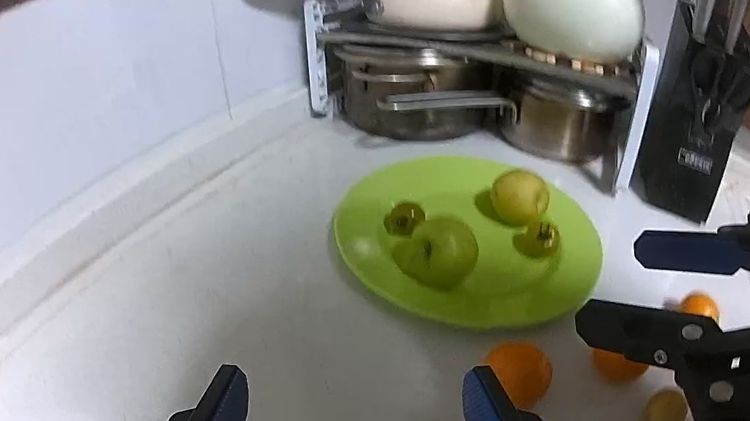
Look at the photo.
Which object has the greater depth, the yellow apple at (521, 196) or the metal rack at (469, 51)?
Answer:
I'd go with the metal rack.
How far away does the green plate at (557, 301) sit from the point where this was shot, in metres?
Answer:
Looks like 0.260 m.
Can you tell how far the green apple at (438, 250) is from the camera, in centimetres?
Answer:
26.6 cm.
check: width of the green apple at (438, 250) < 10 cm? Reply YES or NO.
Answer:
YES.
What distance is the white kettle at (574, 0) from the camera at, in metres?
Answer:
About 0.285 m.
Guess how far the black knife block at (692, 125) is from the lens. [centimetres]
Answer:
That's 30.2 cm.
